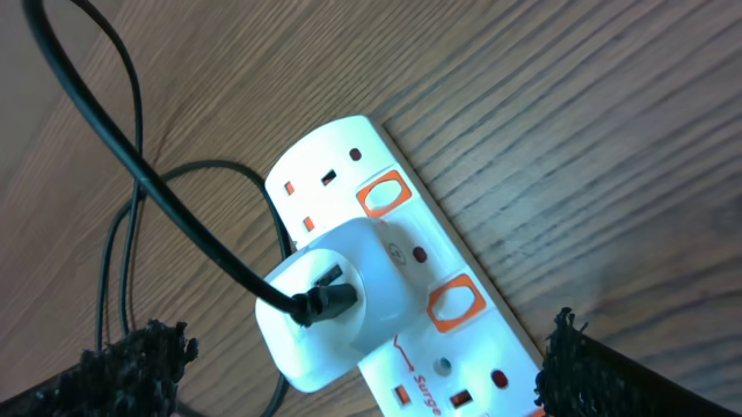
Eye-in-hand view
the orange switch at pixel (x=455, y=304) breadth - 21 millimeters
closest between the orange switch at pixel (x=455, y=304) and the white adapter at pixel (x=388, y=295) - the white adapter
